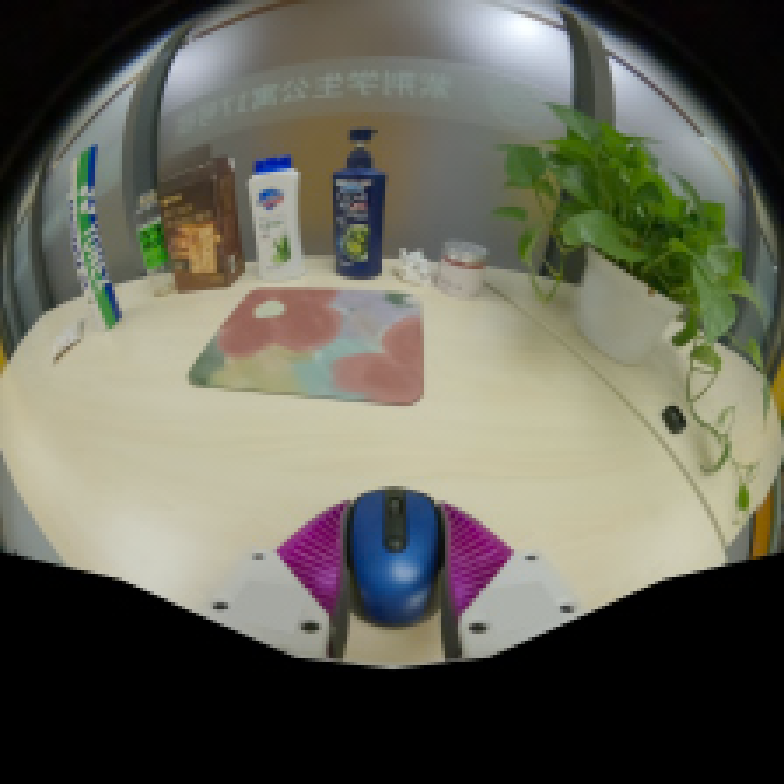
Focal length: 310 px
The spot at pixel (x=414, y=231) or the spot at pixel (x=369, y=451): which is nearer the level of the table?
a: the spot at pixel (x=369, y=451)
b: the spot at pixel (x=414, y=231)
a: the spot at pixel (x=369, y=451)

